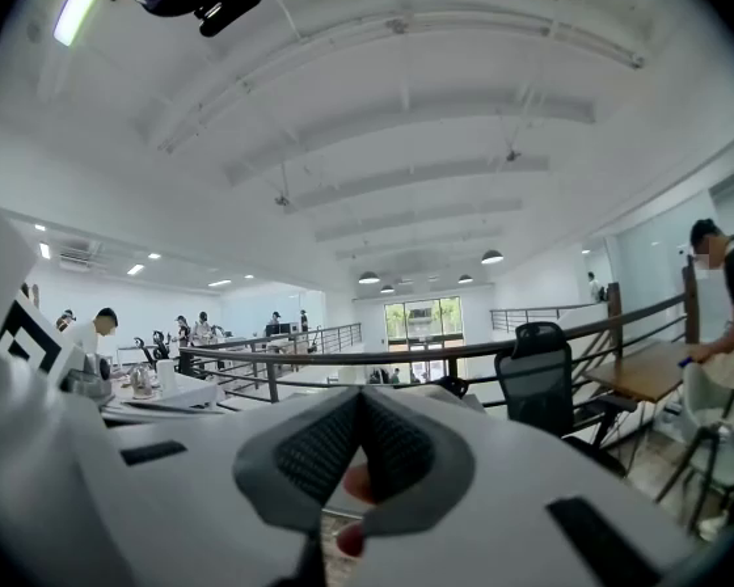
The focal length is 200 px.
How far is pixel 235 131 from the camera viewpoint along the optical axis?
1.707 metres

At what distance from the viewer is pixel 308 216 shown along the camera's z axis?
4284 millimetres

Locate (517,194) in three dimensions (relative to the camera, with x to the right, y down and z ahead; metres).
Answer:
(3.472, -2.243, 3.584)

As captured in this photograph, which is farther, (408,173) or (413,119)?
(408,173)

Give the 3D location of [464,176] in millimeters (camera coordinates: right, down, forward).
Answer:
(1792, -2123, 3038)

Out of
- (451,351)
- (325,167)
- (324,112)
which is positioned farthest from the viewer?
(325,167)

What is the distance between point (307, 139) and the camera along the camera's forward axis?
2.167 meters

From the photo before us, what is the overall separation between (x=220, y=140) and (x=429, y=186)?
3616mm

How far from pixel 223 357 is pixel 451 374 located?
6.356ft

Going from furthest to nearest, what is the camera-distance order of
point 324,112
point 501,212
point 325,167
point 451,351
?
point 501,212 > point 325,167 > point 324,112 > point 451,351

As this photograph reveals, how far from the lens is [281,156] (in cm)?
228.1

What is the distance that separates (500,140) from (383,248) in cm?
394.3

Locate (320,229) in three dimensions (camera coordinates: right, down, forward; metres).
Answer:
(-1.226, -1.673, 4.939)

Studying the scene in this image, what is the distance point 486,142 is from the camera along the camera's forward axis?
2.352 meters

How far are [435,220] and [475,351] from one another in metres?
4.222

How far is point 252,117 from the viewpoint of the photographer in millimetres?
1597

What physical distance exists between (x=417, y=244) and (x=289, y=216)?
3.528m

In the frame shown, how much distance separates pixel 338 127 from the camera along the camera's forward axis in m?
2.049

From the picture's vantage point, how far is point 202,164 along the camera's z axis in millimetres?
2002

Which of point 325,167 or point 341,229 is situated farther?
point 341,229

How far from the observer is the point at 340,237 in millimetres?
5010

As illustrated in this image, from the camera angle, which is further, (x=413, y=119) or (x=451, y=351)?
(x=413, y=119)

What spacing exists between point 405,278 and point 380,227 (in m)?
2.832
